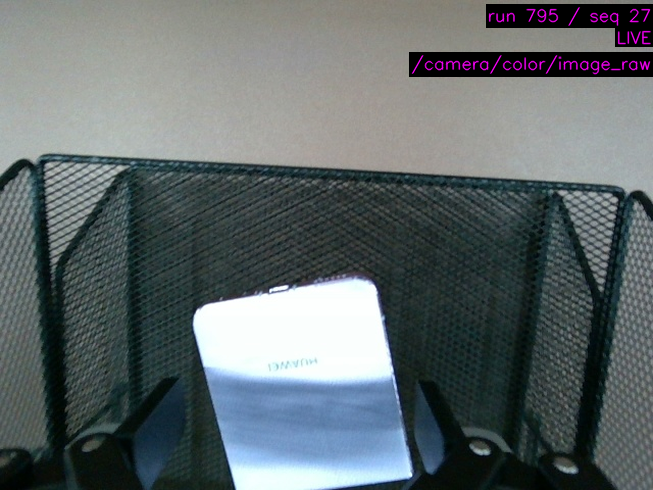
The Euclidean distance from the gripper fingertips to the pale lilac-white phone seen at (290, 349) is 2.5 centimetres.
